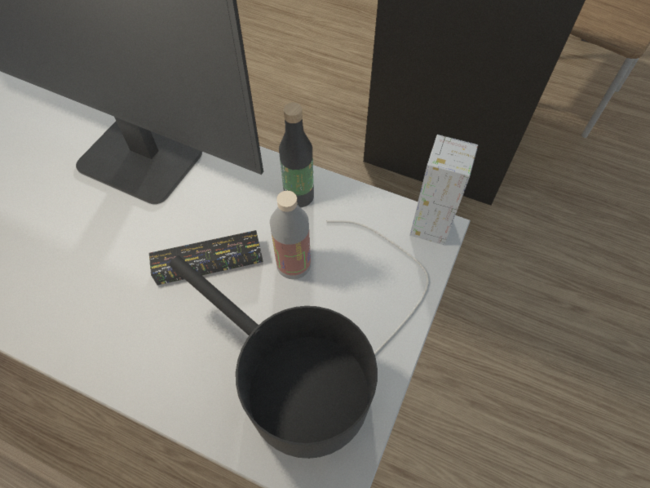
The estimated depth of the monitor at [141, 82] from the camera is 0.851 m.
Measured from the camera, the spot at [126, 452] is 1.657 m away.
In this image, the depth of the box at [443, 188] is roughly 0.844 m.
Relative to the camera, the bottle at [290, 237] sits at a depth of 0.817 m.
